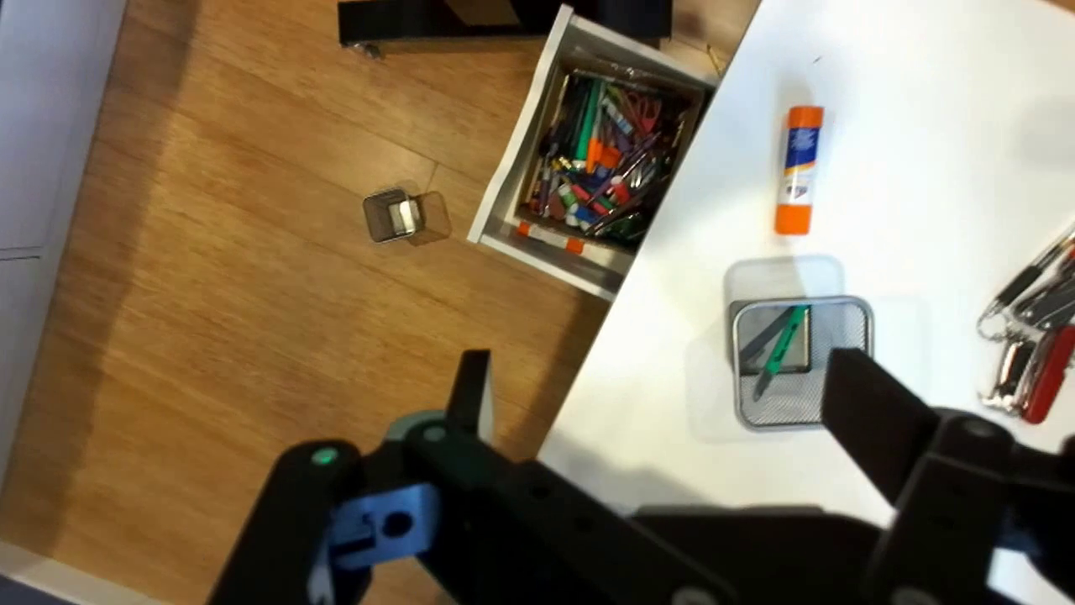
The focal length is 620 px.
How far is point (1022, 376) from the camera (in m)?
0.54
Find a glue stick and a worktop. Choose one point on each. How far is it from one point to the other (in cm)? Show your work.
Glue stick: at (799, 170), depth ≈ 51.3 cm
Worktop: at (721, 209), depth ≈ 54.9 cm
Difference across the image ≈ 6.0 cm
Depth difference = 54.9 - 51.3 = 3.6 cm
Straight-line distance = √(difference across the image² + depth difference²) = √(6.0² + 3.6²) = 7.0 cm
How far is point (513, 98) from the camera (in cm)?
127.9
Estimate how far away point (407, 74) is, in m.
1.30
